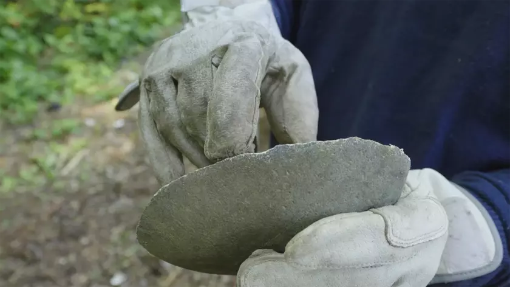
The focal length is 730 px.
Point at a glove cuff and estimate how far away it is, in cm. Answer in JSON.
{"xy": [461, 241], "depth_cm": 75.7}
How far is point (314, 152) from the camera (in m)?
0.60
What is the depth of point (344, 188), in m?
0.63
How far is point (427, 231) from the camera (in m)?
0.67
